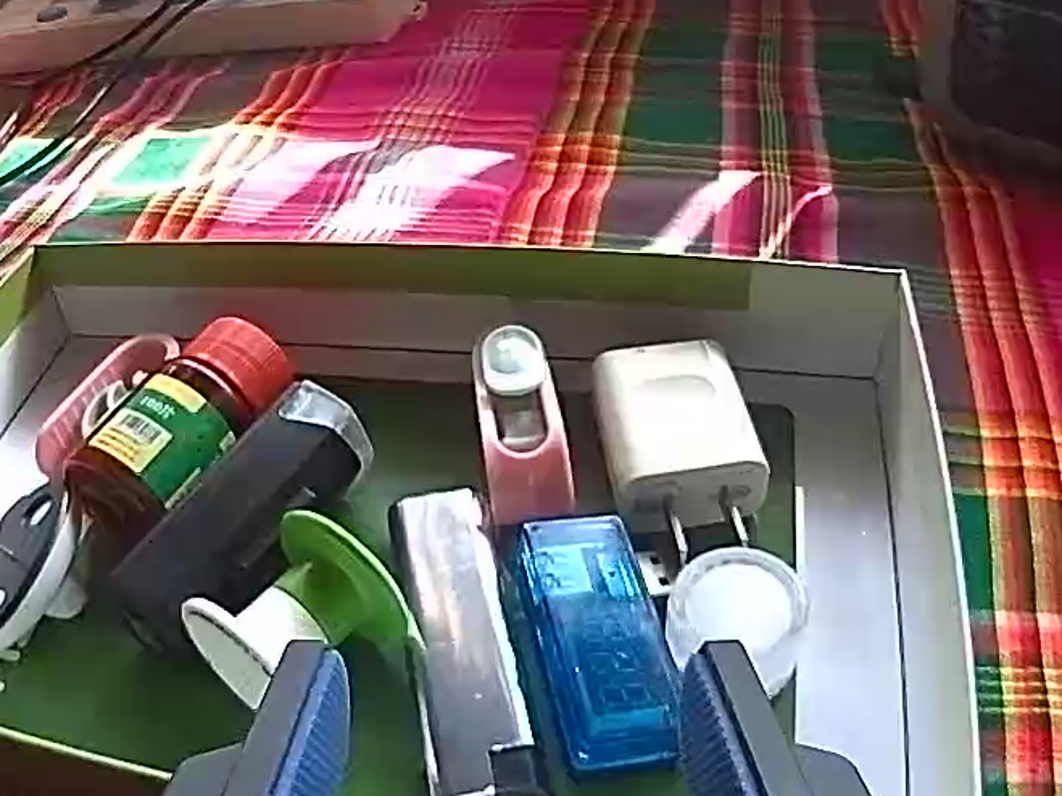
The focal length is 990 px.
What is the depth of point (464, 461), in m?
0.239
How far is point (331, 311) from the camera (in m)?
0.262
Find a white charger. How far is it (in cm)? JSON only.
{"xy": [674, 429], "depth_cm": 21.1}
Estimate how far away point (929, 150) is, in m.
0.340
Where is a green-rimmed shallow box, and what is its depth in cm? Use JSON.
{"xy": [932, 566], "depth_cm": 17.9}
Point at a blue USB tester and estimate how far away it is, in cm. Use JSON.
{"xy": [601, 638], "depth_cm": 18.2}
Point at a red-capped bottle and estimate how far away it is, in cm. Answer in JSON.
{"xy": [174, 429], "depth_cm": 21.2}
